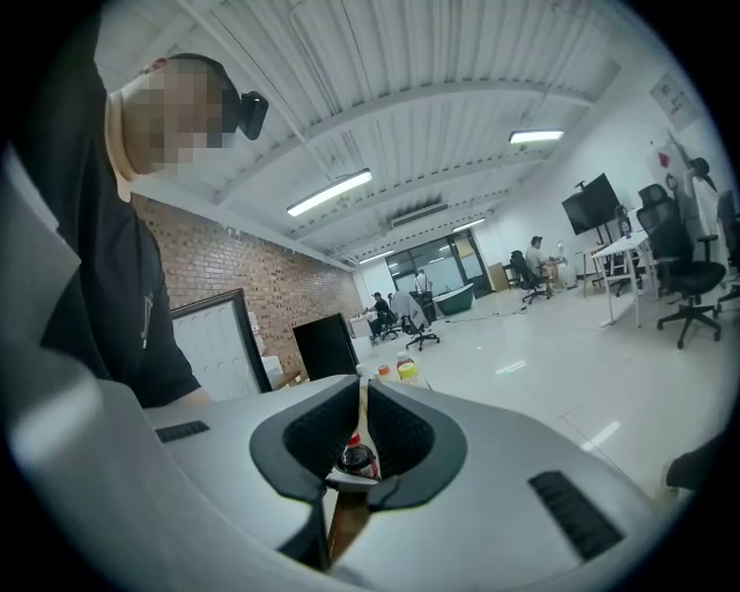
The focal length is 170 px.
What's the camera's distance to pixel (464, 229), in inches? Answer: The camera is 188.5 inches from pixel (464, 229).
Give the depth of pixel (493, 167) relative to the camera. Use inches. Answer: Estimated at 101.3 inches.
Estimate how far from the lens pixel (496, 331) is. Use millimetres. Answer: It's 2357 millimetres away.
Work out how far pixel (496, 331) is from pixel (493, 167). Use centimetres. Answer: That's roughly 314.5 centimetres.
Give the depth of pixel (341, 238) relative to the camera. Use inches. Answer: Close to 172.6 inches.
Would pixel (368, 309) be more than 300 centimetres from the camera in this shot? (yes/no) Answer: yes
